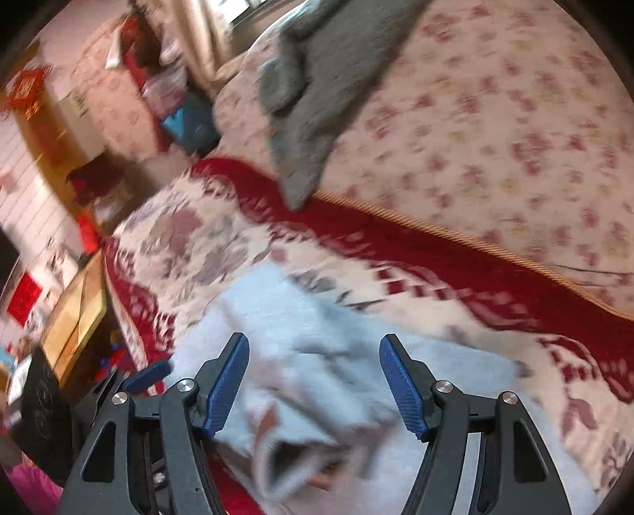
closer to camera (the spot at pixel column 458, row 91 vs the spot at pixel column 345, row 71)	The spot at pixel column 458, row 91.
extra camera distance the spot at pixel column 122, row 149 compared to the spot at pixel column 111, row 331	43.0 cm.
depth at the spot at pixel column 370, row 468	14.3 cm.
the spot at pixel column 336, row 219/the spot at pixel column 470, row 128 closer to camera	The spot at pixel column 470, row 128.
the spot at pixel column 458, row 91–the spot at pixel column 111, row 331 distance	106.5 cm.
